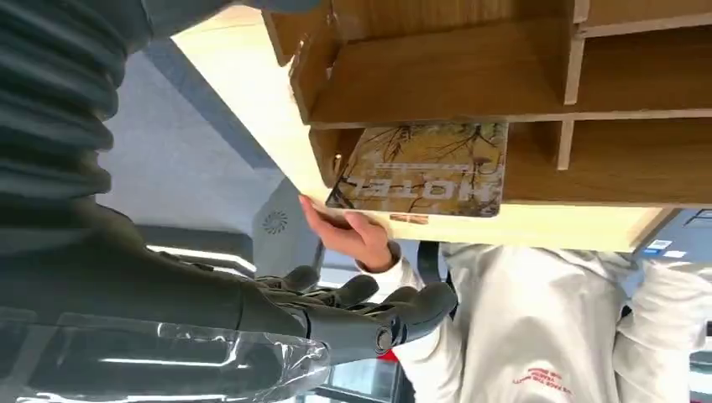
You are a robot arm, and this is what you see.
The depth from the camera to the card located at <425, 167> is 0.121m.
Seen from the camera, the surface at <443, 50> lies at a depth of 0.153m.
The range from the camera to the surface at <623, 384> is 0.715m.
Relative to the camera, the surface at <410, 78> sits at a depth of 0.150m.
